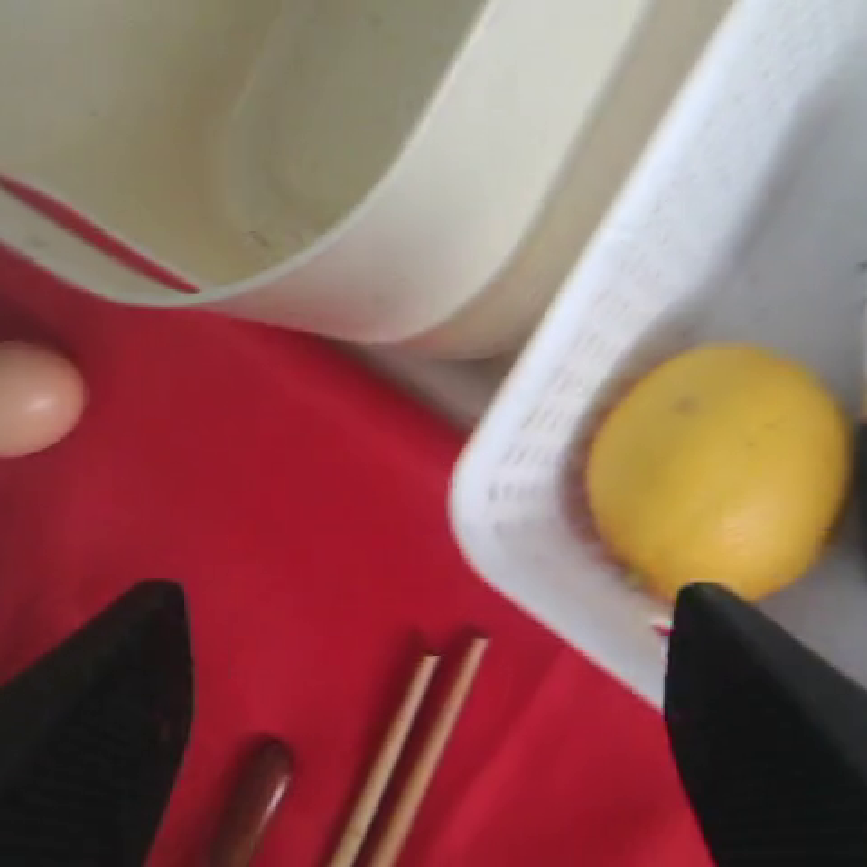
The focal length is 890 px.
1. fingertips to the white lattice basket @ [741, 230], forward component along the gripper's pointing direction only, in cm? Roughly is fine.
14 cm
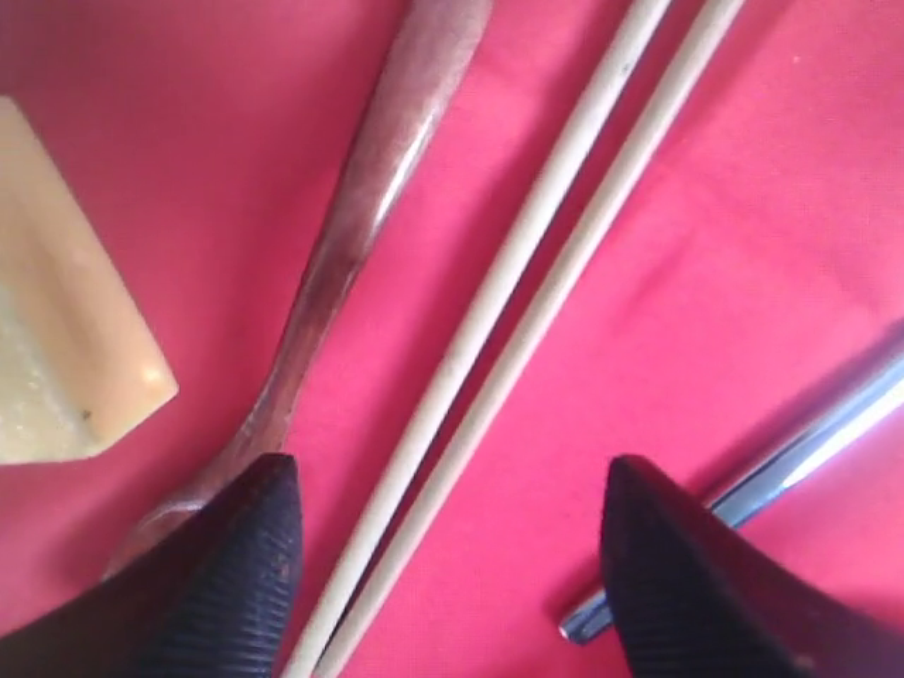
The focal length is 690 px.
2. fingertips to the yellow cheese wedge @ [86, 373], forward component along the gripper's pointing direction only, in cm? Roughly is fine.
2 cm
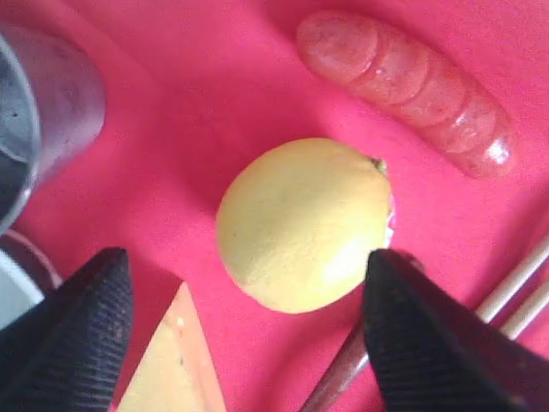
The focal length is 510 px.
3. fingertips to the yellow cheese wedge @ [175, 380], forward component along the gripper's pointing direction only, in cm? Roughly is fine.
5 cm
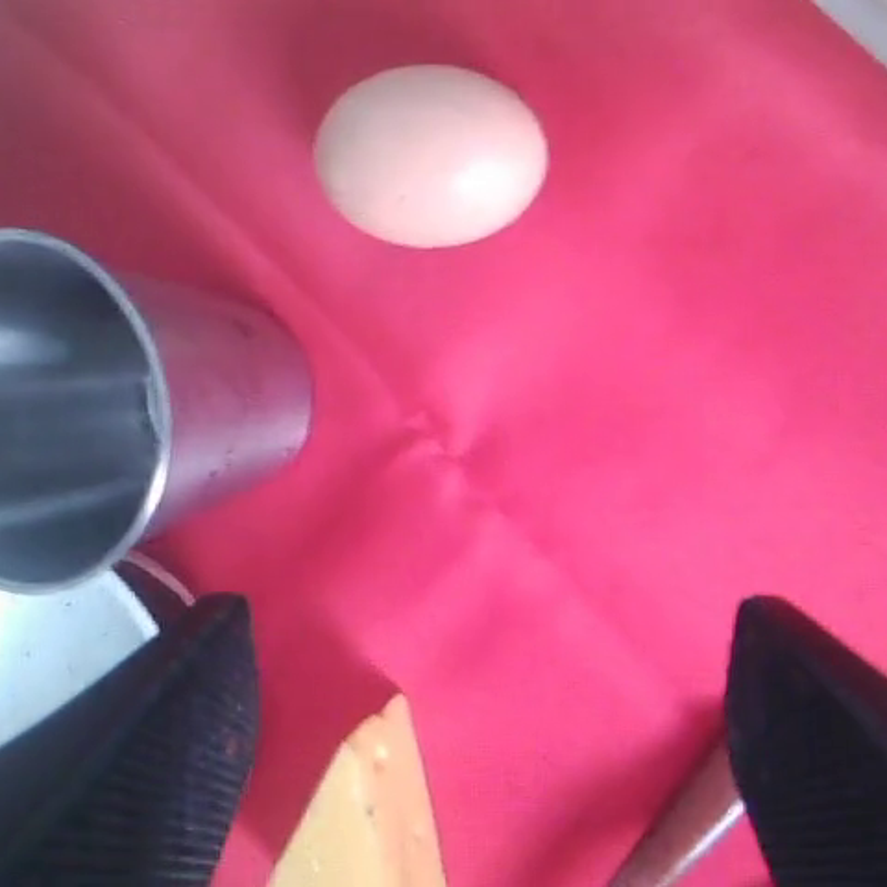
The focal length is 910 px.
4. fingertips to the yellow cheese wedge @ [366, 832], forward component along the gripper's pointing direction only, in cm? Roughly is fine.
8 cm
